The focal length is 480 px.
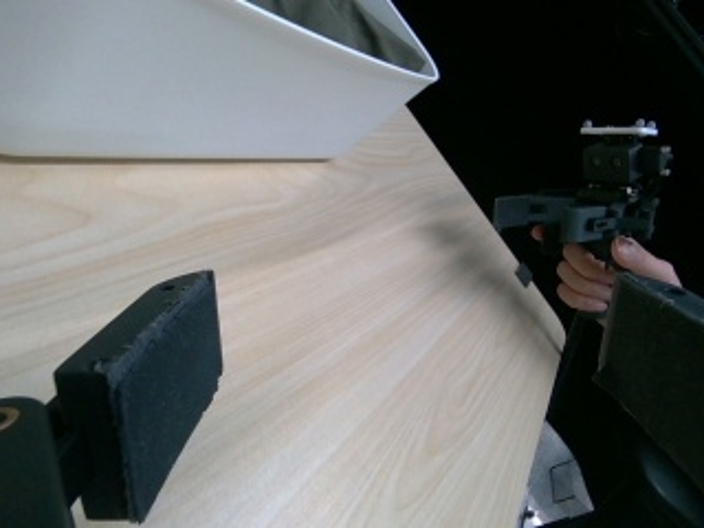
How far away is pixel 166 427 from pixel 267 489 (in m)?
0.113

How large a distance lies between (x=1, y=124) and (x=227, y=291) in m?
0.099

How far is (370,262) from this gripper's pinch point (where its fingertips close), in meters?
0.199

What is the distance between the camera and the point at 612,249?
361 mm

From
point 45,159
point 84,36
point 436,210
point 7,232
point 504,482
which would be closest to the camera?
point 84,36

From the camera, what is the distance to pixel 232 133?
0.750 ft

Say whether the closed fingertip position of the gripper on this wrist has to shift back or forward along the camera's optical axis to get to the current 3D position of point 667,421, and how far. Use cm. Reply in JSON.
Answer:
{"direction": "back", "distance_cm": 3.7}

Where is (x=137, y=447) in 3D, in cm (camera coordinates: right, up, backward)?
(-2.9, -2.5, -6.6)

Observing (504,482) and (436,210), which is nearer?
(504,482)

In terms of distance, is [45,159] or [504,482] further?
[504,482]

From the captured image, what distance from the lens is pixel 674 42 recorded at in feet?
3.345

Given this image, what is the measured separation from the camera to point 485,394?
0.321m

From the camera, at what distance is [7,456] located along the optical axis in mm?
52

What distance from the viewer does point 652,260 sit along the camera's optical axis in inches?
14.39

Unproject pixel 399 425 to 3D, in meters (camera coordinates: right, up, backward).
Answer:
(0.024, -0.082, -0.243)

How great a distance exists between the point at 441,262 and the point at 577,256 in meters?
0.117

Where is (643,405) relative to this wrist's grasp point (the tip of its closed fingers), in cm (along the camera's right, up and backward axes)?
(3.7, -1.7, 3.2)

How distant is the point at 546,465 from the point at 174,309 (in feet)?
6.207

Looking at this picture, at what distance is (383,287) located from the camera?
30.8 cm

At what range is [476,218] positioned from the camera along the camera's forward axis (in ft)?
1.718

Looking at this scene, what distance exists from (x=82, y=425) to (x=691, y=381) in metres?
0.088

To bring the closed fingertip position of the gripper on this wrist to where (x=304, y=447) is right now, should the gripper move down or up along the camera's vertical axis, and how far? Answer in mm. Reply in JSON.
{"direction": "down", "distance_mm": 67}

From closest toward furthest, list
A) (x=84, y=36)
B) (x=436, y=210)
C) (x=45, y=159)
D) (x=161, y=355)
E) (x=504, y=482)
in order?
(x=161, y=355)
(x=84, y=36)
(x=45, y=159)
(x=504, y=482)
(x=436, y=210)

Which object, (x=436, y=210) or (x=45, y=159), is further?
(x=436, y=210)

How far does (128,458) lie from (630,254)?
0.381 m

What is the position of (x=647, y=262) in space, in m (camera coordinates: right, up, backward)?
(0.232, 0.001, -0.364)

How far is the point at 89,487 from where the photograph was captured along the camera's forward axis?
0.213ft
